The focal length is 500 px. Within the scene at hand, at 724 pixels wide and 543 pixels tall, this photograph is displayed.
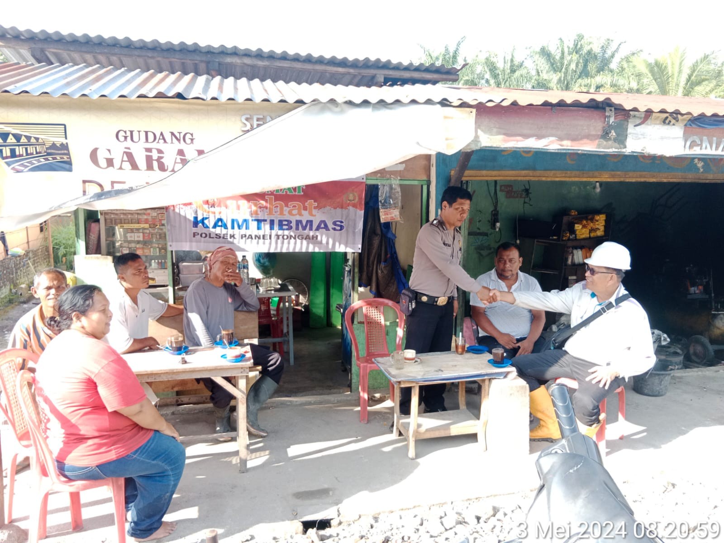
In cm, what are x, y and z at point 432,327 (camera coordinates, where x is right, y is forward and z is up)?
(64, 452, -50)

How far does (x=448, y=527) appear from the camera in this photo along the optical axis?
3.04 meters

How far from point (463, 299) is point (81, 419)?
4183 millimetres

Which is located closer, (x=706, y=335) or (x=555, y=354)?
(x=555, y=354)

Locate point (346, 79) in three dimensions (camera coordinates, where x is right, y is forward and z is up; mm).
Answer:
(-198, 6551, 2506)

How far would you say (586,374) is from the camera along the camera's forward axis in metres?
3.84

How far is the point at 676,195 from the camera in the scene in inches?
297

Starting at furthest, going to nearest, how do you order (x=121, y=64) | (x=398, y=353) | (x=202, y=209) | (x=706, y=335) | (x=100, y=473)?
(x=706, y=335), (x=121, y=64), (x=202, y=209), (x=398, y=353), (x=100, y=473)

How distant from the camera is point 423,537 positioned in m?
2.96

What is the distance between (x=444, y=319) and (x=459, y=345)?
40cm

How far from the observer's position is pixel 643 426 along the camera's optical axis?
14.7ft

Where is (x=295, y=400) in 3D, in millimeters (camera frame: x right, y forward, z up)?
(-659, 4996, -1285)

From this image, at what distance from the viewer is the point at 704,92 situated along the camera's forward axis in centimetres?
1680

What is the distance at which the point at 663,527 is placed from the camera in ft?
10.0

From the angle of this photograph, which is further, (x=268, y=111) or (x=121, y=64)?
(x=121, y=64)

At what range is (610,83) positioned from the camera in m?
20.6

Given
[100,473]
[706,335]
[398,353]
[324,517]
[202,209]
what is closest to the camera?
[100,473]

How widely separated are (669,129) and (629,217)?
4.20m

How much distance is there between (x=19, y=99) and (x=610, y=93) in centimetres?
428

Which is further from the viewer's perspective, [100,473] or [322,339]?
[322,339]

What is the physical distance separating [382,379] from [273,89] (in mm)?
3051

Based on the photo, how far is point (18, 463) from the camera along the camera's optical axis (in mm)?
3719

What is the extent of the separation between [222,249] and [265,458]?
1.79 meters
